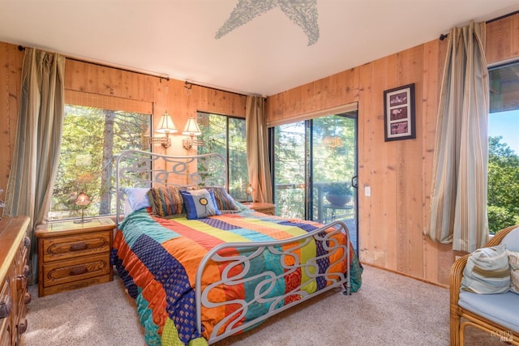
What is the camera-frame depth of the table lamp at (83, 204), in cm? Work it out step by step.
Edge pixels: (83, 191), (82, 223)
Actual size across the view: about 33.3 cm
Apparent size = sqrt((83 - 82)^2 + (223 - 191)^2) = 32 px
Focal length: about 270 px
Distance from the camera = focal length * actual size / apparent size = 270 * 33.3 / 32 = 281.0 cm
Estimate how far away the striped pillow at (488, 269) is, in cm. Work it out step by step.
Edge pixels: (462, 271), (510, 270)
Actual size across the view: about 28.5 cm
Apparent size = sqrt((510 - 462)^2 + (271 - 270)^2) = 48 px
Distance from the camera = focal length * actual size / apparent size = 270 * 28.5 / 48 = 160.3 cm
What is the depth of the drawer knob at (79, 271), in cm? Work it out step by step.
Edge pixels: (69, 273), (87, 270)
Actual size across the view: about 18.7 cm
Apparent size = sqrt((87 - 69)^2 + (273 - 270)^2) = 18 px
Distance from the camera = focal length * actual size / apparent size = 270 * 18.7 / 18 = 280.5 cm
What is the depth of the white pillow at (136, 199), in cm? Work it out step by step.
Edge pixels: (125, 190), (149, 189)
Actual size across the view: about 28.0 cm
Apparent size = sqrt((149 - 125)^2 + (190 - 189)^2) = 24 px
Distance from the camera = focal length * actual size / apparent size = 270 * 28.0 / 24 = 315.0 cm
